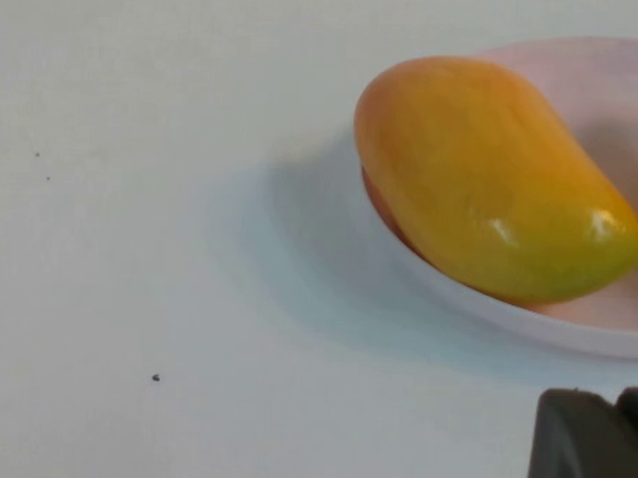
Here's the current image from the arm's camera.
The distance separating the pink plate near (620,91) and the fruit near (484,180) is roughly 0.155 meters.
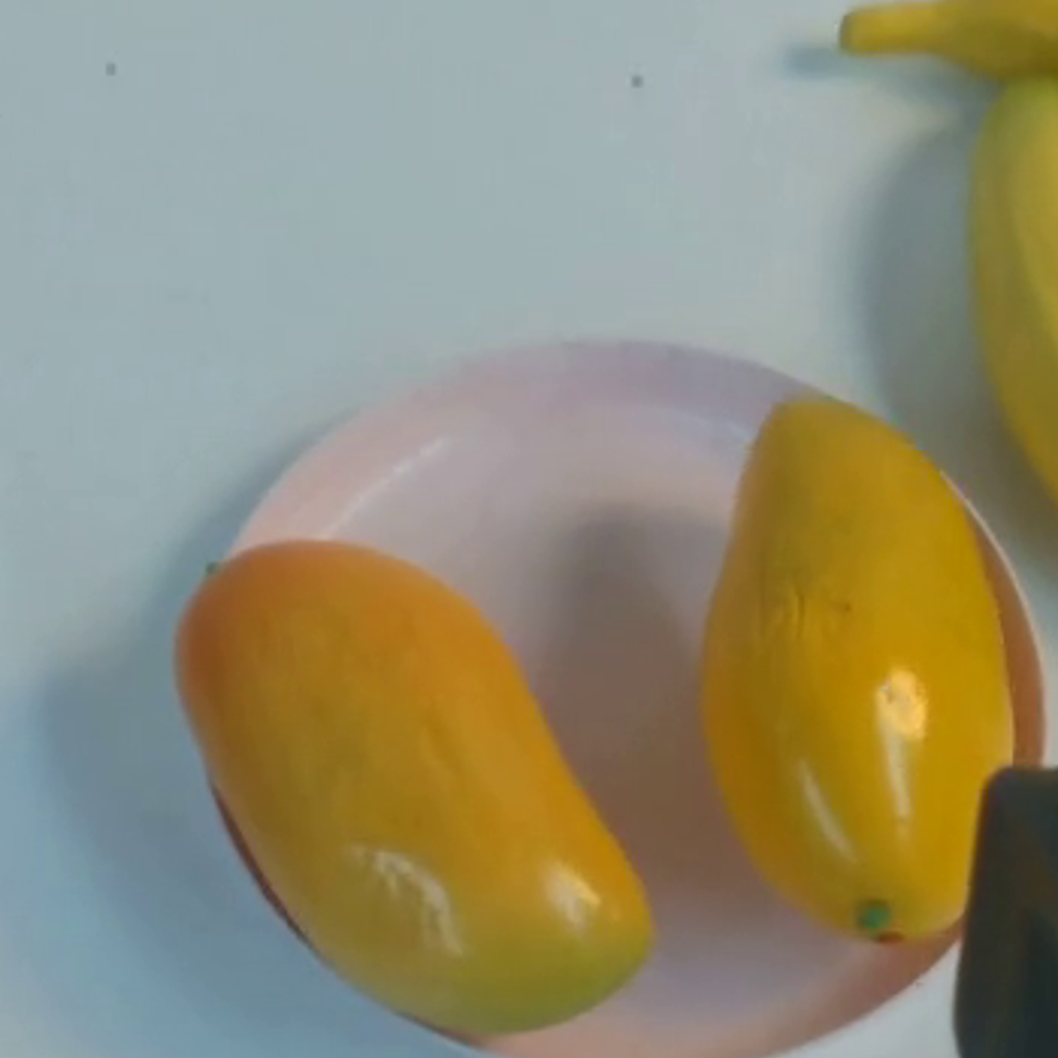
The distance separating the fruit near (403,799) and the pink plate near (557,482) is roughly 0.129 meters.
